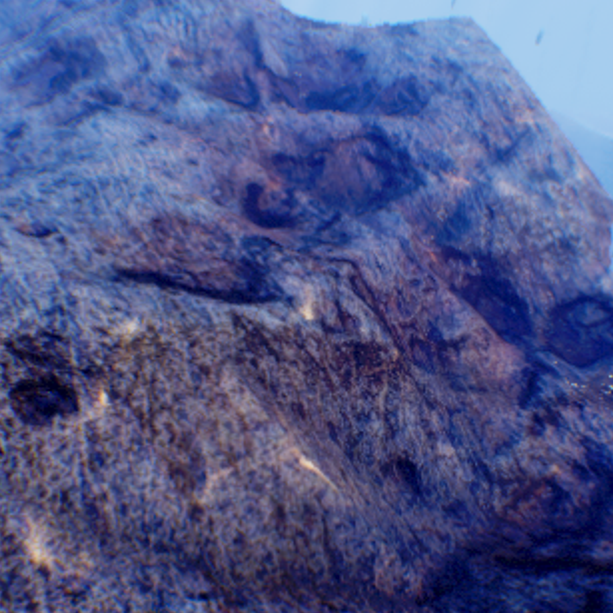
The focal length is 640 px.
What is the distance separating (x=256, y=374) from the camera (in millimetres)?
3243

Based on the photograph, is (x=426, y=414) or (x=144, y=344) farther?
(x=426, y=414)

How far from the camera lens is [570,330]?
5091 mm

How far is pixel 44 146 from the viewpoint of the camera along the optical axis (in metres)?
5.29

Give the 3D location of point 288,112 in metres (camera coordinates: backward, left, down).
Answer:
(-6.03, 0.11, -1.69)

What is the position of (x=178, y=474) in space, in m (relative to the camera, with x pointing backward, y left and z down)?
(-2.80, 0.53, 0.74)

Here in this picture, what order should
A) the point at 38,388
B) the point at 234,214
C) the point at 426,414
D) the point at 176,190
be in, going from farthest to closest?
the point at 234,214, the point at 176,190, the point at 426,414, the point at 38,388

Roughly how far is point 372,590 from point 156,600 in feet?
3.19

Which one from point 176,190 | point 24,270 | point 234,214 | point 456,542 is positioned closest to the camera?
point 24,270

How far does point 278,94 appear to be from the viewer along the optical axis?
612 centimetres

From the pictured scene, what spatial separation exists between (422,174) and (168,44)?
8.36 ft

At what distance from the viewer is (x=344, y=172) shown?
569cm

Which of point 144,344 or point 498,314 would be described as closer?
point 144,344

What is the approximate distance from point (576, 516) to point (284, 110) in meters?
4.23

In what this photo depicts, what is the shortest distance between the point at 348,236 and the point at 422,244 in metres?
0.64

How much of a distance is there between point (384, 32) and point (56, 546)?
6310 millimetres

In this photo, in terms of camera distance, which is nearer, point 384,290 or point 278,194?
point 384,290

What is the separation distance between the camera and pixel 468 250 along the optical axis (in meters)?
5.25

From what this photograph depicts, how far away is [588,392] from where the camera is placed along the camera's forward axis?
4441mm

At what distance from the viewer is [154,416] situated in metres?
2.85

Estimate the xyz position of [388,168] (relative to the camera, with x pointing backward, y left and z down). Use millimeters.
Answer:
(-5576, -735, -1150)

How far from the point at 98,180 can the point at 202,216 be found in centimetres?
65

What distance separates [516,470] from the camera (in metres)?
3.88
